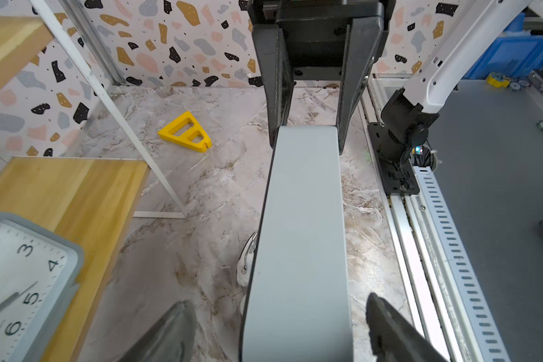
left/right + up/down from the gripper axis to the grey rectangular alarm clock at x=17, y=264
Left: 22.2 centimetres and down: 5.9 centimetres.
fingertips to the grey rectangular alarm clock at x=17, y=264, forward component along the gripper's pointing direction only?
About 8.1 centimetres.
